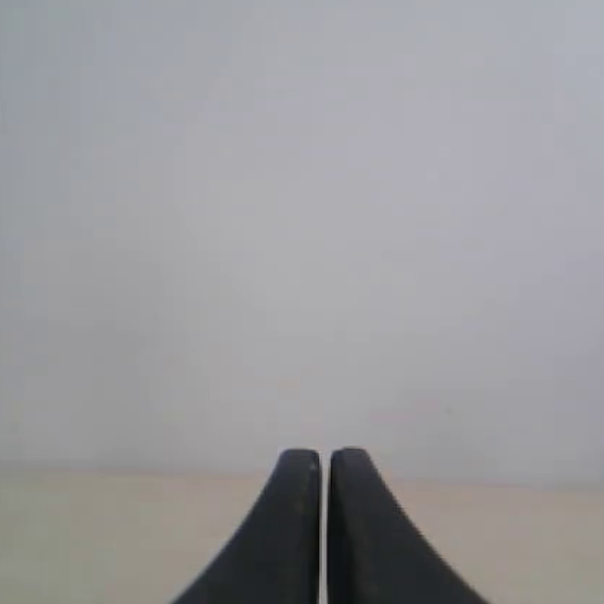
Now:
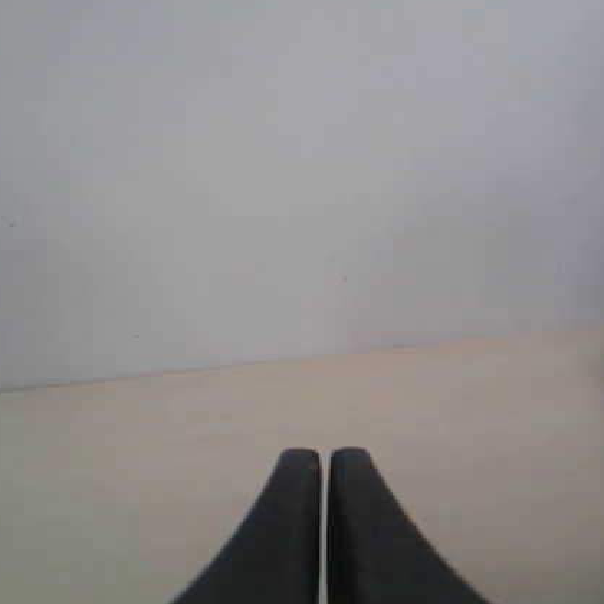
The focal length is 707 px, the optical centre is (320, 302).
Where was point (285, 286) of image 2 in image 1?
[386, 407]
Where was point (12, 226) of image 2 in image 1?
[152, 321]
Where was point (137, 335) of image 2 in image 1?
[243, 432]
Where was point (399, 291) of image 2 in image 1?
[496, 426]
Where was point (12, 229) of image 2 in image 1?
[151, 323]
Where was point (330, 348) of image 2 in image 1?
[421, 471]
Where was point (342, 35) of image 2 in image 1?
[472, 190]
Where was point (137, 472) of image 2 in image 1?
hidden
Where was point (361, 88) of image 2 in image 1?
[483, 237]
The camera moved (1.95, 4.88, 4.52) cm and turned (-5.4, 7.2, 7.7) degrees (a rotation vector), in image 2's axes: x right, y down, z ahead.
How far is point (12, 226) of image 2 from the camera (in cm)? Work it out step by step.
Match in image 1: (152, 321)
Lens distortion: small
With the camera's turn undone = (152, 321) rotated by (5.4, -7.2, -7.7) degrees = (55, 283)
Disparity in y = 283 - 226 = 57 px
Pixels from centre = 283 - 302 = -19 px
Depth = (focal length * move down - pixels from centre * move ahead) / disparity = (707 * 4.88 - (-19) * 4.52) / 57 = (3450.16 - (-85.88)) / 57 = 3536.04 / 57 = 62.0 cm
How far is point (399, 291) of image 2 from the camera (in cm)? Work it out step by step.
Match in image 1: (496, 426)
Lens distortion: small
With the camera's turn undone = (496, 426) rotated by (5.4, -7.2, -7.7) degrees = (413, 338)
Disparity in y = 338 - 291 = 47 px
Pixels from centre = 338 - 302 = 36 px
Depth = (focal length * move down - pixels from centre * move ahead) / disparity = (707 * 4.88 - 36 * 4.52) / 47 = (3450.16 - 162.72) / 47 = 3287.44 / 47 = 69.9 cm
